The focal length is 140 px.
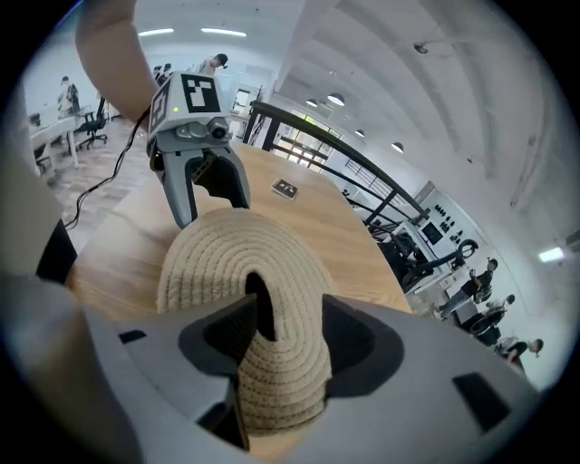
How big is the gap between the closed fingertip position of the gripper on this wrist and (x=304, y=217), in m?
0.32

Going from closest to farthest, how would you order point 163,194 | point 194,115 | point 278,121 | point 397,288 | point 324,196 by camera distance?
point 194,115
point 163,194
point 397,288
point 324,196
point 278,121

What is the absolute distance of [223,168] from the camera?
0.617 ft

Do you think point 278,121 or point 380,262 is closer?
point 380,262

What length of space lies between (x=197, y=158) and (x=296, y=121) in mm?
885

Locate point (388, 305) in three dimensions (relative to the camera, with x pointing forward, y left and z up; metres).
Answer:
(0.295, -0.273, -0.210)

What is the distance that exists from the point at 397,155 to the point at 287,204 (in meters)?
7.15

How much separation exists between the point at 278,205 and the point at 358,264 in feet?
0.95

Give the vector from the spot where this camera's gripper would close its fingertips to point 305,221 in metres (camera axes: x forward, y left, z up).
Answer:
(0.292, -0.058, 0.076)

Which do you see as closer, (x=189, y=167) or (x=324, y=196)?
(x=189, y=167)

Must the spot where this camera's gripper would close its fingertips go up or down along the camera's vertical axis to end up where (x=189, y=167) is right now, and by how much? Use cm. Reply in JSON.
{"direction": "up", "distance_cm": 12.8}

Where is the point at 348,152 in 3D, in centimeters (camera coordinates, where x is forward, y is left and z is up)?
(93.0, -46.6, 59.6)

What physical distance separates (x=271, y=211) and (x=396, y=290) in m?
0.47

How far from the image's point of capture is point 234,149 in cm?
60.4

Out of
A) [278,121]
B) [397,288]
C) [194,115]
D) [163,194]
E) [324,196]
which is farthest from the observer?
[278,121]

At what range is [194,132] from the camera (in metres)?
0.12

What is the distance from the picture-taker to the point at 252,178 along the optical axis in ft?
1.48

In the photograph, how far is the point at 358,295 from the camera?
281 millimetres

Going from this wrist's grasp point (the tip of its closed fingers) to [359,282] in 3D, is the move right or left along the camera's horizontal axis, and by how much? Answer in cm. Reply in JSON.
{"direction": "right", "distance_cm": 18.8}

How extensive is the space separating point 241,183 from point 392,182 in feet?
5.00

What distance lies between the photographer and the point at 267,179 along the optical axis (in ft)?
1.61

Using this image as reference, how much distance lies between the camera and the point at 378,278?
357 mm

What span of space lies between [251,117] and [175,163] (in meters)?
0.88

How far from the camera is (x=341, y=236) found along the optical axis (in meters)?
0.42

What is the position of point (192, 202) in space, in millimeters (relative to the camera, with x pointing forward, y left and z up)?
(132, 106, 30)

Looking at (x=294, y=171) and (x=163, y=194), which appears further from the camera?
(x=294, y=171)

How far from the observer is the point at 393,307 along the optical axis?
0.977ft
